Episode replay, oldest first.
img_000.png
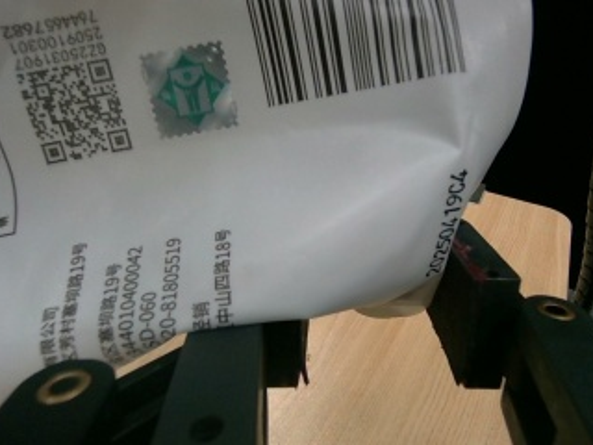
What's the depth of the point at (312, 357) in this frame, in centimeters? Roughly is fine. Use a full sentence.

From the viewpoint of this photo, the point at (312, 357) is 22cm away.

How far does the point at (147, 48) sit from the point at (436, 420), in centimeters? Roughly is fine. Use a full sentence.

The segment joining the point at (436, 420) and the point at (147, 48) has a length of 20cm.

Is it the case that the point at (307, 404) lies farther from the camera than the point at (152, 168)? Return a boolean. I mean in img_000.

true

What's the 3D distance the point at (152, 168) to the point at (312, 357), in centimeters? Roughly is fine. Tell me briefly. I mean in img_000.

Straight-line distance, the point at (152, 168) to the point at (312, 357): 18cm.

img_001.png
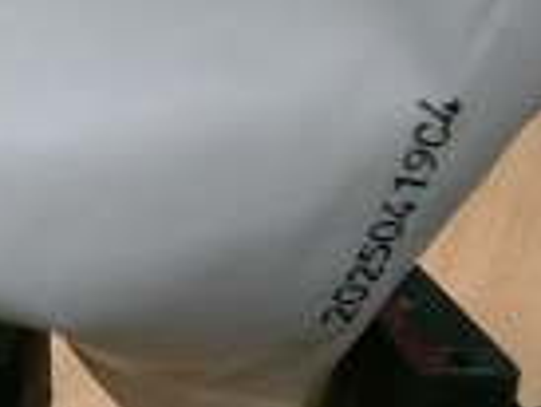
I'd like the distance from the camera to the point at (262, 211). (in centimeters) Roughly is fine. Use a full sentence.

The camera's distance to the point at (262, 211) comes out to 6cm.

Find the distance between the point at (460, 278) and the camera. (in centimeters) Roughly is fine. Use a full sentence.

Relative to the camera, the point at (460, 278) sits at a depth of 29cm.

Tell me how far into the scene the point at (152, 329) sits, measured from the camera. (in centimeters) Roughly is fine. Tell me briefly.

The depth at the point at (152, 329) is 6cm.

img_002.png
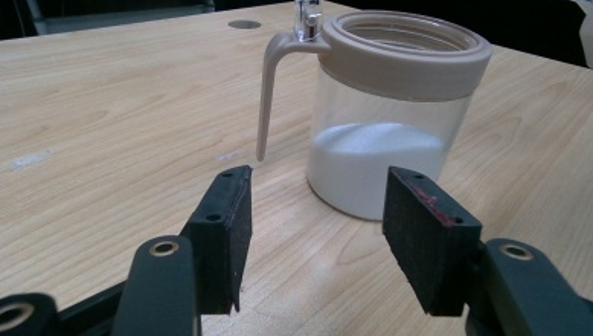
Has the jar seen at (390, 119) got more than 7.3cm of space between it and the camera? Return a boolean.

true

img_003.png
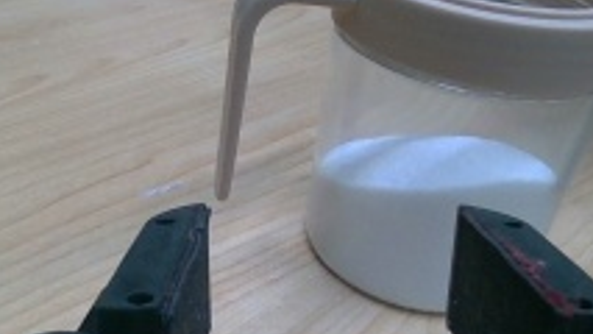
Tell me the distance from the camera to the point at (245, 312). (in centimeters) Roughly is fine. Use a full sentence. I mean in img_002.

The point at (245, 312) has a depth from the camera of 14cm.

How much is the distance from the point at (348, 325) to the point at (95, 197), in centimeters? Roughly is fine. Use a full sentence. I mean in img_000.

The direct distance between the point at (348, 325) and the point at (95, 197) works out to 20cm.

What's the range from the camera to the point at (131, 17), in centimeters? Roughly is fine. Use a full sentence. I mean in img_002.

In camera coordinates, the point at (131, 17) has a depth of 145cm.

